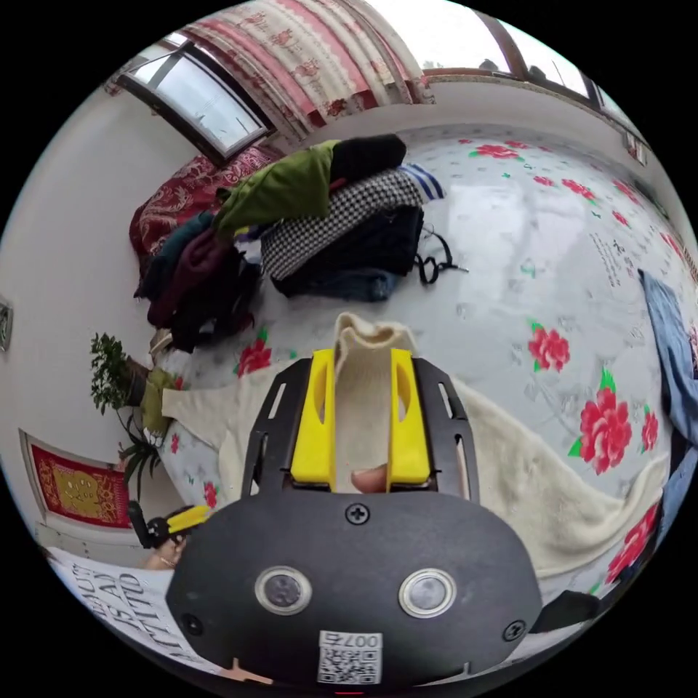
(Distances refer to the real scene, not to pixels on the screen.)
The segment joining point x=273, y=203 and point x=359, y=219 has a length of 0.196 meters.
Point x=441, y=251 is at a depth of 0.462 meters.
In this image, the depth of point x=459, y=390 is roughly 0.341 meters.
Measured from the camera, point x=198, y=286 is 0.518 meters away.
The depth at point x=183, y=291 is 0.492 meters.
Point x=273, y=203 has a depth from the camera of 0.353 meters.
The actual distance between point x=455, y=187 and point x=183, y=291 is close to 1.003 meters.
